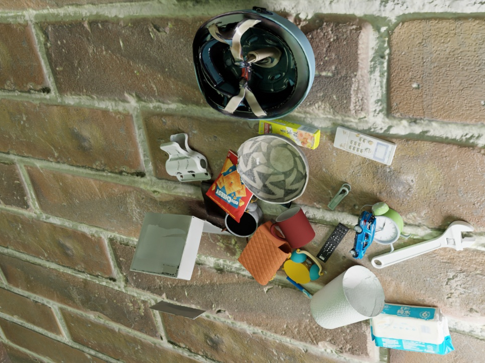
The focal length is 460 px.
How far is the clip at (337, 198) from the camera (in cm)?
111.0
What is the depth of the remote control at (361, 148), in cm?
102.6
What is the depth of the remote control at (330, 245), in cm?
119.9
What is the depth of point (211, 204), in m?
1.287
